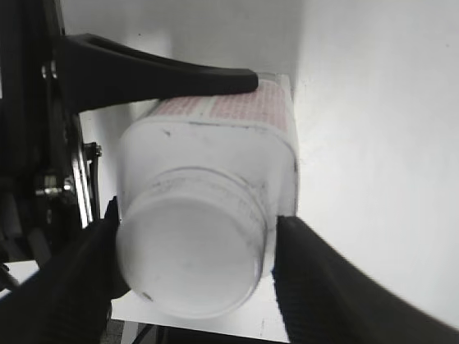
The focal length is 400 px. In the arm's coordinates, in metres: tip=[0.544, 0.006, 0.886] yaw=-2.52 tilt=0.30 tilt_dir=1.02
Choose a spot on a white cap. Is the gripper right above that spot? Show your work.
White cap: at (192, 264)
Where the gripper would land: (194, 247)
Error right in the picture ≈ 0.004 m
Error up in the picture ≈ 0.014 m (measured in the arm's xy plane; from this camera angle, the point appears below the landing spot)
Picture right, in the arm's axes = (cos(yaw), sin(yaw)) = (cos(-2.52), sin(-2.52)) = (-0.813, -0.582)
Picture up, in the arm's axes = (-sin(yaw), cos(yaw)) = (0.582, -0.813)
Move = error right × picture right + error up × picture up = 0.004 × (-0.813, -0.582) + 0.014 × (0.582, -0.813) = (0.005, -0.014) m
Goal = tip + move = (0.544, 0.006) + (0.005, -0.014) = (0.549, -0.008) m
Distance to move = √(0.005² + (-0.014)²) = 0.015 m
Lined up (within 0.02 m)? 0.015 < 0.02, so yes
